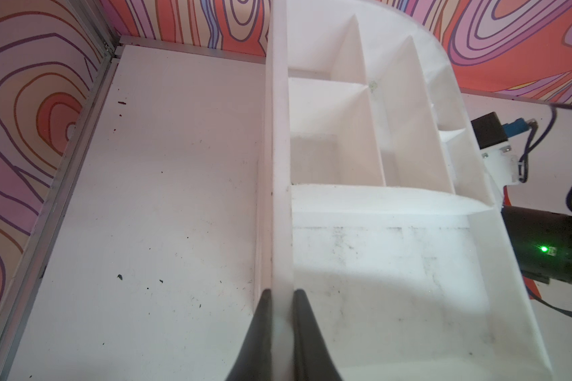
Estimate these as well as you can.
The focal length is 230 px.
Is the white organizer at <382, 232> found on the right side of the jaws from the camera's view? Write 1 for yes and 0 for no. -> 1
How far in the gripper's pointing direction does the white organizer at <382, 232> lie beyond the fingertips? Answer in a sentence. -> In the pointing direction, the distance still to close between the jaws and the white organizer at <382, 232> is 0.069 metres.
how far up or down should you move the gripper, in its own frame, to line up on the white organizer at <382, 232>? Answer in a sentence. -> In the tool frame, the vertical correction needed to align with the white organizer at <382, 232> is 0.022 metres down.
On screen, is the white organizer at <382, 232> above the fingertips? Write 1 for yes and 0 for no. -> 1.
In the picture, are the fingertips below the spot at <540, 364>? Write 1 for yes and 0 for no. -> 0.
